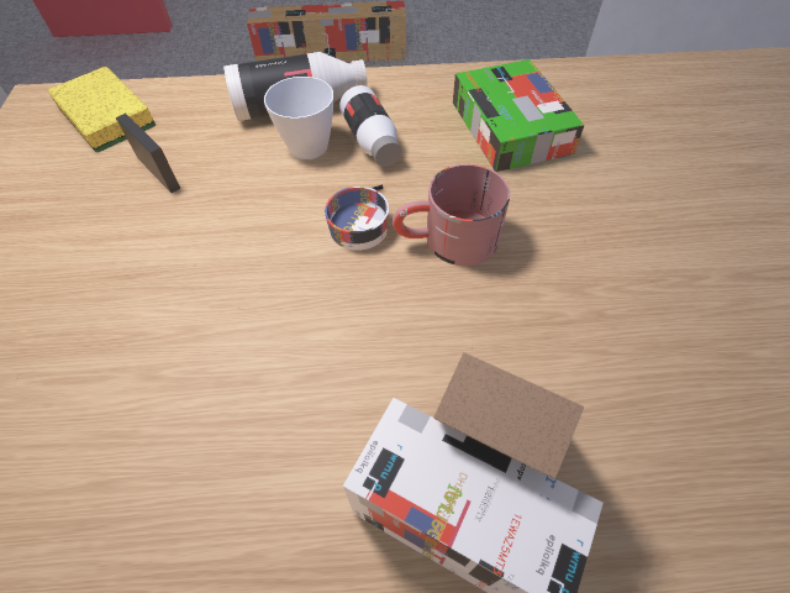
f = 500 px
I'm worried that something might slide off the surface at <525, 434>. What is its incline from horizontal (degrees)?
21
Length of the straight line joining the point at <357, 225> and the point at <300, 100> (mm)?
175
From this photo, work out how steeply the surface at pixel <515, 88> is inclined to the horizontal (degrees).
0
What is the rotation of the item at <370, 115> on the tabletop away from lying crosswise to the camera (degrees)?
68
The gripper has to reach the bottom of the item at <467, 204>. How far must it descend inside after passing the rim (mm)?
57
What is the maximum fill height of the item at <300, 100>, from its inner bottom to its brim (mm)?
61
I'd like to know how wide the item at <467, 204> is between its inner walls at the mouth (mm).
68
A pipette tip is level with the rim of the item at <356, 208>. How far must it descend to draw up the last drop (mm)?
20
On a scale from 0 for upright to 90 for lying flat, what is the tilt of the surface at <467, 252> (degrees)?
1
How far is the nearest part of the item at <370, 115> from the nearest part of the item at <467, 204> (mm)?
83
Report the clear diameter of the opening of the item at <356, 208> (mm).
57
